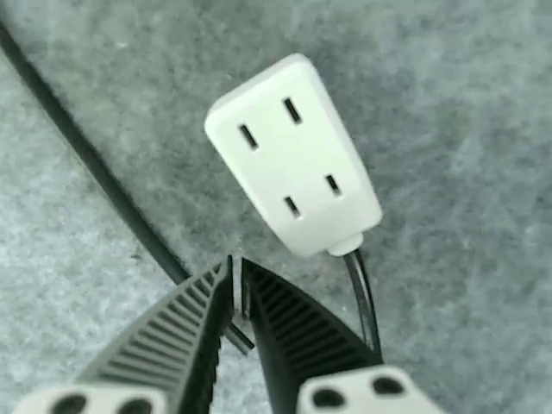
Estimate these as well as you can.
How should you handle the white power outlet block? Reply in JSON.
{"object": "white power outlet block", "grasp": "hold it by the sides of its plastic body", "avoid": ["poking anything into the slots", "pulling on its cord"], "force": "gentle but firm"}
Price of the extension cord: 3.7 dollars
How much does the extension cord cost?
The extension cord costs 3.7 dollars.
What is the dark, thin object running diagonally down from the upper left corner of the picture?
It is a black cable.
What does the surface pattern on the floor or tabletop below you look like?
The surface has a mottled, blotchy grey pattern.
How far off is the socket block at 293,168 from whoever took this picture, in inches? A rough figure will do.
Estimated at 4 inches.
